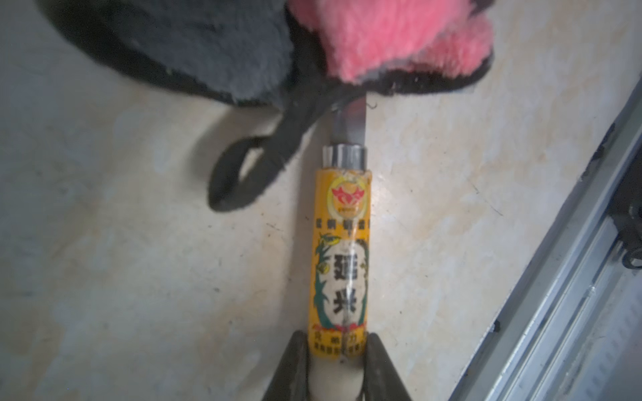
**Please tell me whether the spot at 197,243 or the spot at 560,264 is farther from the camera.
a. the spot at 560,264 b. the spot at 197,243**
a.

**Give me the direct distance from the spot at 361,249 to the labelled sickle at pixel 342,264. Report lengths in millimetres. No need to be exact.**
8mm

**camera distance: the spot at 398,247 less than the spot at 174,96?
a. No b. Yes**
a.

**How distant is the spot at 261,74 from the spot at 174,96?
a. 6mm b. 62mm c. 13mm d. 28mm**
d.

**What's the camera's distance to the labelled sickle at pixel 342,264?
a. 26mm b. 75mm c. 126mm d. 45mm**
b.

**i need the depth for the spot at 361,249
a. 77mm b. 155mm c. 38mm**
a.

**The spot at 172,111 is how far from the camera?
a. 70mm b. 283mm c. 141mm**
a.

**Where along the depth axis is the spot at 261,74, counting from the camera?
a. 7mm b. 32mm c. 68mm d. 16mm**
c.

